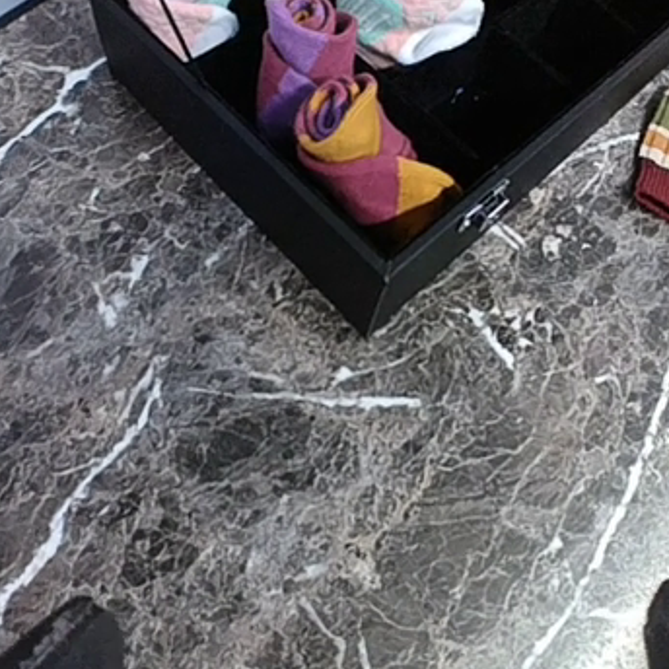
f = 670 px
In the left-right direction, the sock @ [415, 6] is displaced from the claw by 1.9 cm right.
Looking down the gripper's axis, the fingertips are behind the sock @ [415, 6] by 29.6 cm.
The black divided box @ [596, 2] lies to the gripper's right.
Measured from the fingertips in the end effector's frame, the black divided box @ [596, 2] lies 14.2 cm right, 9.4 cm up and 37.1 cm forward.
